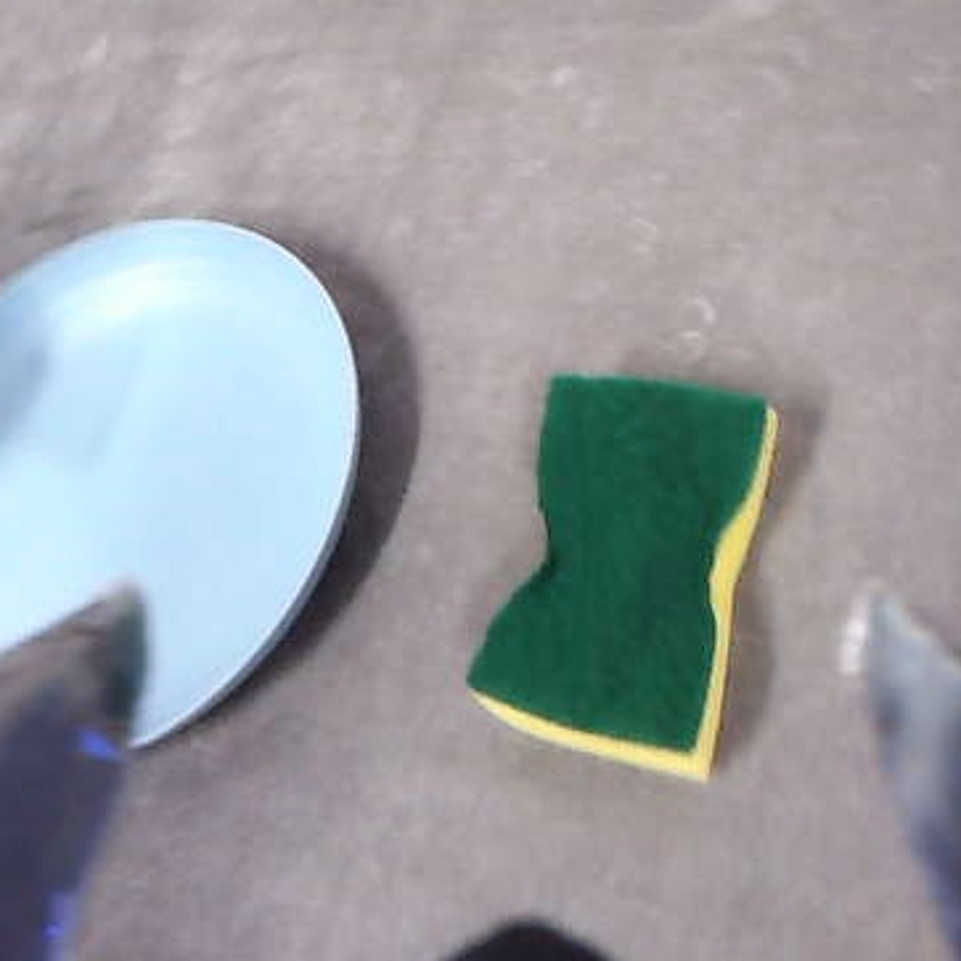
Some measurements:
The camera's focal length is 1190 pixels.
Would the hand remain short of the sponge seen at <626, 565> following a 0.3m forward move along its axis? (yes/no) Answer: No.
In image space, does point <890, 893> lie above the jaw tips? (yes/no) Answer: No.
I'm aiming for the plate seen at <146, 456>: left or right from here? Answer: Left.
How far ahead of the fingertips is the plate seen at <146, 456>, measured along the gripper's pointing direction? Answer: About 0.287m.
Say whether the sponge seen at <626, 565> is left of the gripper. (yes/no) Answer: No.
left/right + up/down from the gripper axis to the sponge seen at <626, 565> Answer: Right by 0.032m, then down by 0.089m.
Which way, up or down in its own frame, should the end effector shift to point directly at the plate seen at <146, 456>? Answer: Down.
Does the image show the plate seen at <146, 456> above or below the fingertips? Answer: Above.
